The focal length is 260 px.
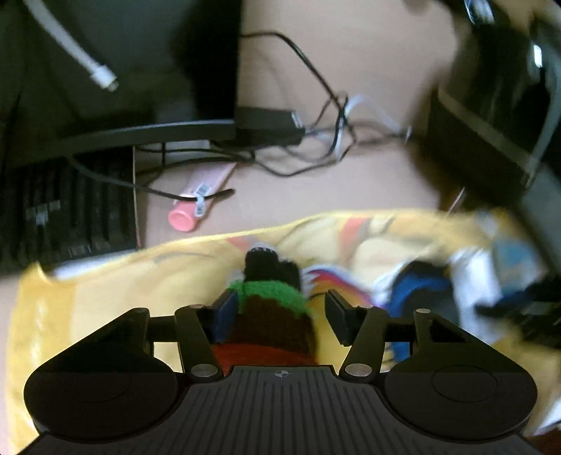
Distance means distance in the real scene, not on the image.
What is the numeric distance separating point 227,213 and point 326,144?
8.26 inches

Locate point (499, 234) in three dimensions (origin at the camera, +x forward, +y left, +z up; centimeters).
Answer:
(32.8, -36.5, -0.9)

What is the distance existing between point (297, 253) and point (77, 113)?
0.24 metres

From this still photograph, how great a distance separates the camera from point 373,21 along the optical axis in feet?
0.90

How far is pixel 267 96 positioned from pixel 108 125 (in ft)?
0.79

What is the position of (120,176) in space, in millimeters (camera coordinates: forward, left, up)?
(225, 165, 54)

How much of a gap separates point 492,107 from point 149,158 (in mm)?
428

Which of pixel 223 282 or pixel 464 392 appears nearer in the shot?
pixel 464 392

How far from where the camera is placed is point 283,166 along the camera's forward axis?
340 millimetres

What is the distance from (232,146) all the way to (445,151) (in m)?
0.28

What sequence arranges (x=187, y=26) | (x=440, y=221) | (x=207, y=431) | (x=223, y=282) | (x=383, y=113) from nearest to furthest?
1. (x=207, y=431)
2. (x=187, y=26)
3. (x=223, y=282)
4. (x=440, y=221)
5. (x=383, y=113)

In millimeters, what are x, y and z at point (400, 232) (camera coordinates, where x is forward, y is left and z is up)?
(292, -142, -4)

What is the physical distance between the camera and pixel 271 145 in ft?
1.15

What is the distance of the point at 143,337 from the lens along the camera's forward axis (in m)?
0.07

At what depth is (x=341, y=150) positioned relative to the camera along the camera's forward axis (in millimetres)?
388

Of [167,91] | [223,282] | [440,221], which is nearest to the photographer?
[167,91]

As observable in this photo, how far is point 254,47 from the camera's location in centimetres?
28.5

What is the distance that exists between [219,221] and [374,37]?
346 mm

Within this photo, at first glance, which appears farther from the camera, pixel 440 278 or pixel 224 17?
pixel 440 278

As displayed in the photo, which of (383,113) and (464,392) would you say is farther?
(383,113)

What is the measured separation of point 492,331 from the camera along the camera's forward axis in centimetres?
17.3

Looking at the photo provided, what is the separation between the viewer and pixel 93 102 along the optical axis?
0.506 ft

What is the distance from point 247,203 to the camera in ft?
0.94
